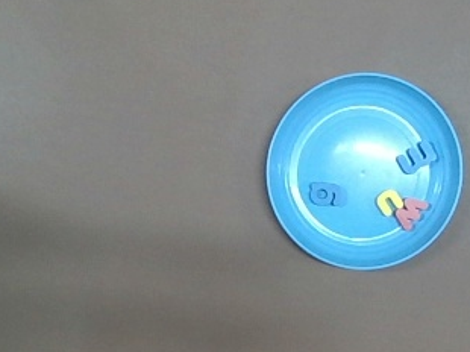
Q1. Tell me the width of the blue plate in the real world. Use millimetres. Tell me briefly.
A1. Something like 201 mm.

